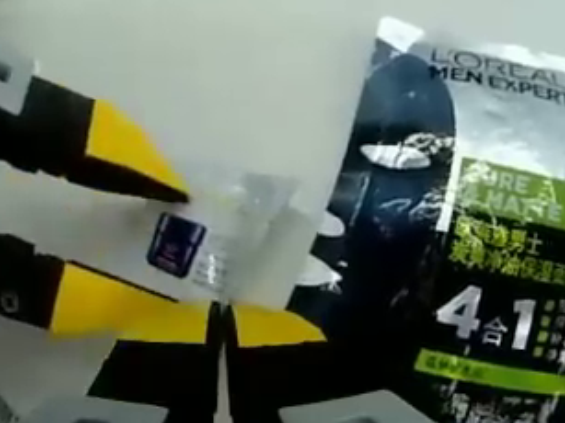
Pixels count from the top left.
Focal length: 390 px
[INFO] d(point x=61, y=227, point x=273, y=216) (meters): 0.100
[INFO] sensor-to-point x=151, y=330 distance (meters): 0.091
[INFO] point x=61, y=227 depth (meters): 0.162
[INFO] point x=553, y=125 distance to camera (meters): 0.124
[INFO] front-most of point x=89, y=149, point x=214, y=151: point x=89, y=149
